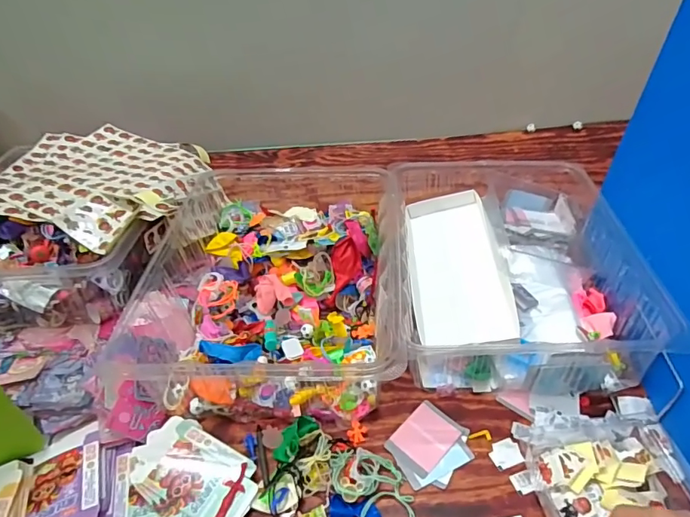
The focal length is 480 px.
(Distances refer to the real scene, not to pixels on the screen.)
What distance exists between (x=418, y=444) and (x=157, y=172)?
25.50 inches

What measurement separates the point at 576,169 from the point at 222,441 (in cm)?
72.2

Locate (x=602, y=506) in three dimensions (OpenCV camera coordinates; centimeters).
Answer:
(27.4, 26.3, 50.7)

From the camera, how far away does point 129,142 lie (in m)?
1.011

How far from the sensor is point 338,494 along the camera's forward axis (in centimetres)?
55.0

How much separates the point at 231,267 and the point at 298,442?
339 millimetres

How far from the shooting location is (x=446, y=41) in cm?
121.7

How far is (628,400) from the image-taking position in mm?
631

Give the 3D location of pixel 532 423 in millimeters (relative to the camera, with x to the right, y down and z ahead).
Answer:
(242, 213, 616)

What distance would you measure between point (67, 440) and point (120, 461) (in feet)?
0.254

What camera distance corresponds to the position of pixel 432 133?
1.324 metres

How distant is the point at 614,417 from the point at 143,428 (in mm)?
609

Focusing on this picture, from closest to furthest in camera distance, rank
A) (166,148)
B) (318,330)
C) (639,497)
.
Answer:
(639,497) → (318,330) → (166,148)

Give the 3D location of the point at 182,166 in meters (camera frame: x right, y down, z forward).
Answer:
(-0.310, -0.177, 0.929)

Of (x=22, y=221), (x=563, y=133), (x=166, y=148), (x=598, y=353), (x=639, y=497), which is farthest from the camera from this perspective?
(x=563, y=133)

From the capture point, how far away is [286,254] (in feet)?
2.669

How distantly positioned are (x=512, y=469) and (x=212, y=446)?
364mm

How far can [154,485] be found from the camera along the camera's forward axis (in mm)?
562

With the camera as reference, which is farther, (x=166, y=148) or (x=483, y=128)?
(x=483, y=128)

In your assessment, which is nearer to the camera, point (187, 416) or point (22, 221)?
point (187, 416)

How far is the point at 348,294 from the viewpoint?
766 mm

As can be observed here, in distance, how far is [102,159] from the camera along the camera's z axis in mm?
947

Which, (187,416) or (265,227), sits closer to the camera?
(187,416)
